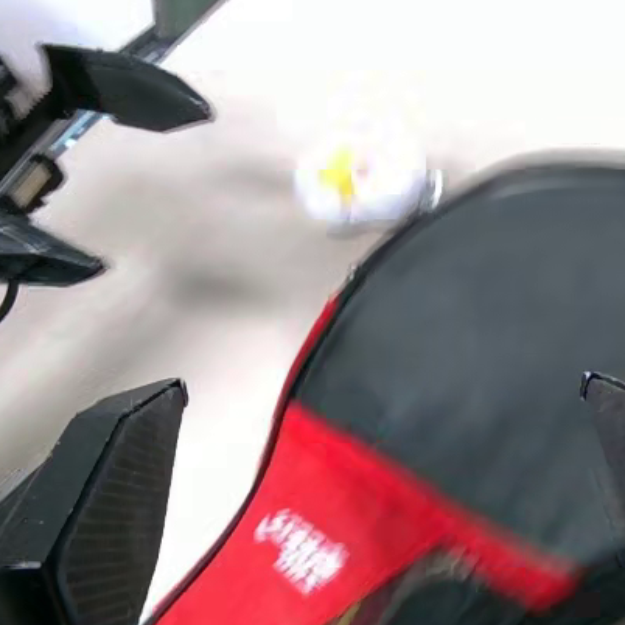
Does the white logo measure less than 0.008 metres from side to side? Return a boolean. False
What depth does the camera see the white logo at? 0.210 metres
